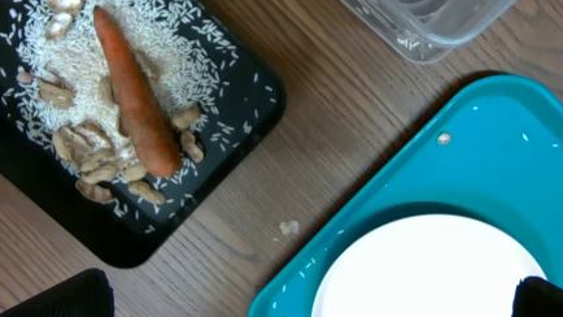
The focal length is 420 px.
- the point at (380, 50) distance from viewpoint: 0.30 metres
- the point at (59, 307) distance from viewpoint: 0.08 metres
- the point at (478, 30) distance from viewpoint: 0.28 metres
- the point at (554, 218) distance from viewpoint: 0.31 metres
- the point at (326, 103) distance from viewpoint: 0.32 metres
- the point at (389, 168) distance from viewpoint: 0.31 metres
